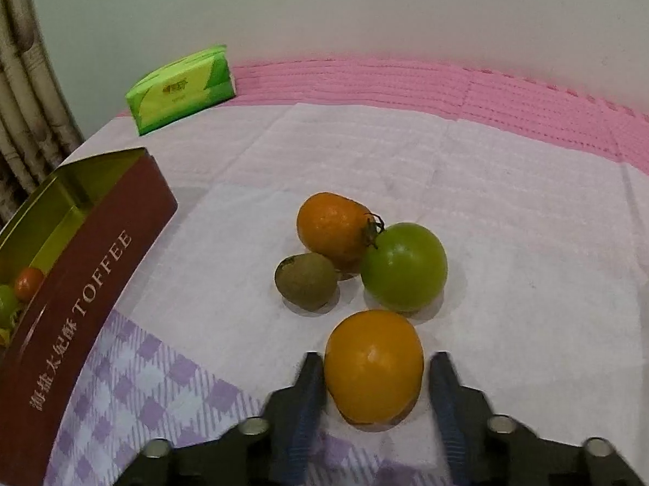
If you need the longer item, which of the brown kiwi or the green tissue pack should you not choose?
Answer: the brown kiwi
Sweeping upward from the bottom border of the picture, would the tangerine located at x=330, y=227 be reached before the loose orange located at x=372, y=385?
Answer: no
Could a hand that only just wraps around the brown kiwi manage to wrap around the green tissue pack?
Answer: no
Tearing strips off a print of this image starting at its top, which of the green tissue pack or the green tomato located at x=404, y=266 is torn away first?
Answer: the green tissue pack
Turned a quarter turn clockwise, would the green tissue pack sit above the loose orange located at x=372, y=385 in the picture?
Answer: yes
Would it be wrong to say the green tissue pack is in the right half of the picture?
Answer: yes
